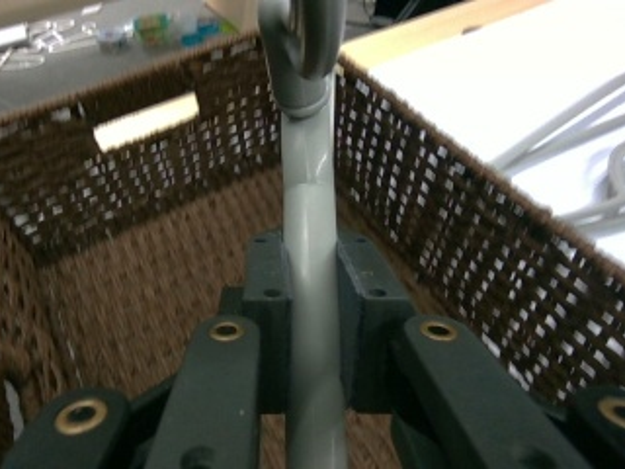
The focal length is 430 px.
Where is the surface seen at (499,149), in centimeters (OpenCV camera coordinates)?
(17.9, -8.2, 42.9)

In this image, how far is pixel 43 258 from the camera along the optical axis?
311 millimetres

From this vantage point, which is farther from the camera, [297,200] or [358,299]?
[297,200]

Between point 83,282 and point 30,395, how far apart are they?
4.80 inches

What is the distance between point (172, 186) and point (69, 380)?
0.17m

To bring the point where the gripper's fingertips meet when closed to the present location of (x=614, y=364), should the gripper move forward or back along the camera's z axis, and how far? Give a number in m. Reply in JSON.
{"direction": "forward", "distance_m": 0.098}

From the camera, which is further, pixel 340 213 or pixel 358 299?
pixel 340 213

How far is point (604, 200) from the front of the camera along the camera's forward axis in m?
0.39

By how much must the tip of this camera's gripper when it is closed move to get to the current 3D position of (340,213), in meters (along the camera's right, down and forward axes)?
(0.024, -0.025, 0.244)

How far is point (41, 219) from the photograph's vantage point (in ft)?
0.98

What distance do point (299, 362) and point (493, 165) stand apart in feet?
1.22

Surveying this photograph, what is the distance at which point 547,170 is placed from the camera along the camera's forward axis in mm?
412

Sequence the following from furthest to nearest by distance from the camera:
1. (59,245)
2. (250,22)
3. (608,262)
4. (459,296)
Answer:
1. (250,22)
2. (59,245)
3. (459,296)
4. (608,262)

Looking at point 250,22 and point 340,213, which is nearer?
point 340,213

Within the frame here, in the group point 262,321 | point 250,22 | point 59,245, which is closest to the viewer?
point 262,321

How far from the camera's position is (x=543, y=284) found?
22.6 centimetres

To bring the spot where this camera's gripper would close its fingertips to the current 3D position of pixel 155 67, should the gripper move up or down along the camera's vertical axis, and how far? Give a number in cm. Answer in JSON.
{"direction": "up", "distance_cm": 12.4}

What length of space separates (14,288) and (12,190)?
80 millimetres

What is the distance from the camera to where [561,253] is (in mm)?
210

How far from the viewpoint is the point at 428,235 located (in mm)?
293

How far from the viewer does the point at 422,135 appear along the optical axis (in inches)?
10.03

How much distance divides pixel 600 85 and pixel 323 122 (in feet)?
1.68

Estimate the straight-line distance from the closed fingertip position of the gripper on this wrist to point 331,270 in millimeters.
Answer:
14

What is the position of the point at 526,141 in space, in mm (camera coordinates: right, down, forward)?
(206, -90, 431)

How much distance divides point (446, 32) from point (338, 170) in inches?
14.56

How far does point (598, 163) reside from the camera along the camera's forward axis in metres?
0.42

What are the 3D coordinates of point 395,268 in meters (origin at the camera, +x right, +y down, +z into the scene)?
(0.061, 0.026, 0.326)
